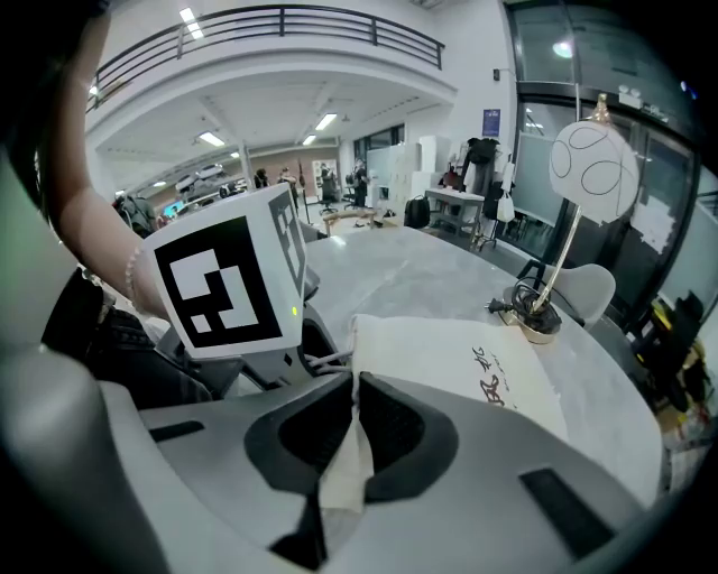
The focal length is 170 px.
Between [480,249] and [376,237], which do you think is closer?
[376,237]

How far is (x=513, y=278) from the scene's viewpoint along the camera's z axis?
0.385 metres

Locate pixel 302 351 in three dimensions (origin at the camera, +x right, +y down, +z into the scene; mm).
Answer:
(-46, 50, 133)

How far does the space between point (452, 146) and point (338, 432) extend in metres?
3.539

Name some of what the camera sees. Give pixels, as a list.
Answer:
- lamp (594, 168)

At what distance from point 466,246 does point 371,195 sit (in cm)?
322.9

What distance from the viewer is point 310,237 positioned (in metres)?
1.000

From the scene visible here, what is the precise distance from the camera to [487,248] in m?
2.228

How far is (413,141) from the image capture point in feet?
8.944

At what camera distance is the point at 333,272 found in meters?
0.434

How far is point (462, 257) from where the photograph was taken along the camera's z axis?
481 mm

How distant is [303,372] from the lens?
0.415ft

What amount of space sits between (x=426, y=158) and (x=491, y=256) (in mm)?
2044

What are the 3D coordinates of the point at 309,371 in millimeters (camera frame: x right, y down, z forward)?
(-41, 67, 132)

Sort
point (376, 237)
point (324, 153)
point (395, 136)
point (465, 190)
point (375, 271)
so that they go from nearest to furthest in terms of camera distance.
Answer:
point (375, 271), point (376, 237), point (465, 190), point (395, 136), point (324, 153)

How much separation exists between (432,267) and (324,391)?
0.443 meters

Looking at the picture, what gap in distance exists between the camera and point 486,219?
2.034m

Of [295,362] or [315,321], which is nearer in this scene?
[295,362]
